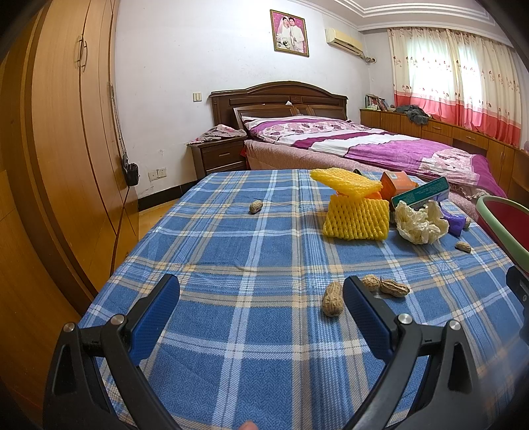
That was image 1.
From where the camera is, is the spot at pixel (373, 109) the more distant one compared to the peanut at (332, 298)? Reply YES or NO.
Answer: YES
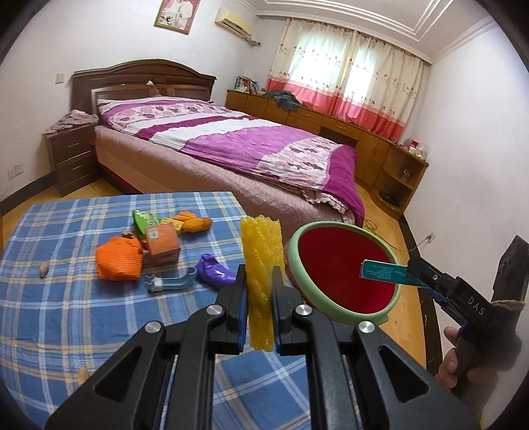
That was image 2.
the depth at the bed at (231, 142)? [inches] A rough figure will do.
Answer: 40 inches
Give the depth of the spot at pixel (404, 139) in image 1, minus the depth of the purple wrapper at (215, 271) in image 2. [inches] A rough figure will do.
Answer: 46 inches
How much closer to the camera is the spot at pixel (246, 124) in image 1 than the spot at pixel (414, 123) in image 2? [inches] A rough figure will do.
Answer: 18 inches
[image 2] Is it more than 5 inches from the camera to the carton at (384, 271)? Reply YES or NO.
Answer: YES
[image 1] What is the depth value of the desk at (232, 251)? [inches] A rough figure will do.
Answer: 9 inches
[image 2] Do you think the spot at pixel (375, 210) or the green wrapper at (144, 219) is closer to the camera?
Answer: the green wrapper at (144, 219)
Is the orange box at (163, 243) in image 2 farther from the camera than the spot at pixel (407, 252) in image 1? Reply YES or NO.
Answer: YES
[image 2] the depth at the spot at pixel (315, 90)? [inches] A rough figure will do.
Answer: 109 inches
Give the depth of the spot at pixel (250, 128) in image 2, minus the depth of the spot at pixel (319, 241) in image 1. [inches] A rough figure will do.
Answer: 53 inches
